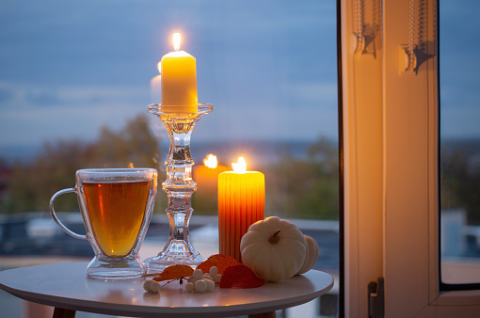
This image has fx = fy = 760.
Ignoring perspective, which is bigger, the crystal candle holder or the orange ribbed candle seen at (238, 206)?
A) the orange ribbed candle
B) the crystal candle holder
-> B)
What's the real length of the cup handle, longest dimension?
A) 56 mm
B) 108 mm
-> A)
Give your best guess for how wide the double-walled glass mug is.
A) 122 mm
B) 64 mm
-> A)
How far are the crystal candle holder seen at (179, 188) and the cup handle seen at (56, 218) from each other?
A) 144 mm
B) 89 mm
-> A)
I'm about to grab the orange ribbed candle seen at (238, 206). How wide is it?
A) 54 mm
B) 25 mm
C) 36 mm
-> A)
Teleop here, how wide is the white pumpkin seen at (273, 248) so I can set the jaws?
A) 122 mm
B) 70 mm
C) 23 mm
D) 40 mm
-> B)
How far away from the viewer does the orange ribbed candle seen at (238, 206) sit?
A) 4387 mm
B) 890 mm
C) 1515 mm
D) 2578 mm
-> B)
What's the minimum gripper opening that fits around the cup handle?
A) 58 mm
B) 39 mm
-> B)
